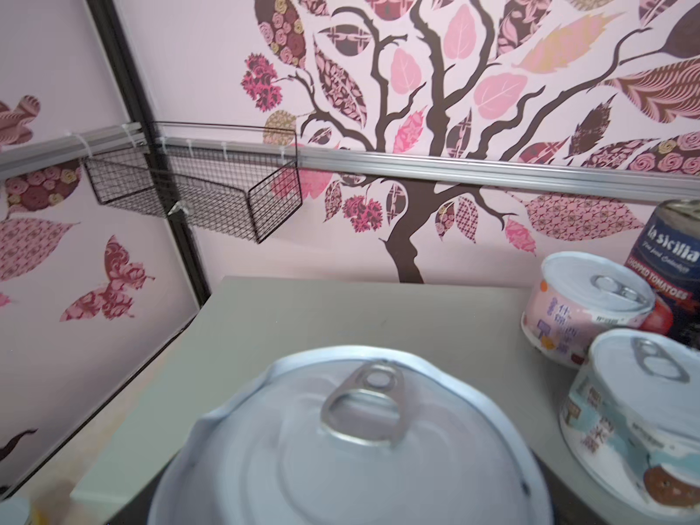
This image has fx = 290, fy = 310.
Tell me the distance from the viewpoint to the tomato can at pixel <680, 272>. I need it in cm. A rough figure will do. Answer in a sentence.
=> By my estimate, the tomato can at pixel <680, 272> is 21 cm from the camera.
Is pixel <245, 355> at less than 60 cm from the camera? Yes or no?
=> yes
In this image, which is closer: the rose can at pixel <580, 313> or pixel <166, 152>? Answer in a sentence.
=> Comparing how far the rose can at pixel <580, 313> and pixel <166, 152> are from the camera, the nearer is the rose can at pixel <580, 313>.
depth of the counter at pixel <353, 309>
I need it in cm. A rough figure will do. Answer in a sentence.
=> The distance from the camera to the counter at pixel <353, 309> is 31 cm.
I need the actual distance from the rose can at pixel <580, 313> to the tomato can at pixel <680, 272>, not the on-screen one. I need it in cm. A rough figure will do. Answer in a sentence.
=> A string stretched from the rose can at pixel <580, 313> to the tomato can at pixel <680, 272> would measure 7 cm.
Give the depth of the pale blue can at pixel <662, 432> relative to the camera. I need it in cm. A rough figure will do. Answer in a sentence.
=> The range from the camera to the pale blue can at pixel <662, 432> is 15 cm.
Determine the distance from the pale blue can at pixel <662, 432> to the counter at pixel <353, 309>. I need it in cm. A rough figure will do. Answer in a sentence.
=> Between the pale blue can at pixel <662, 432> and the counter at pixel <353, 309>, the distance is 22 cm.
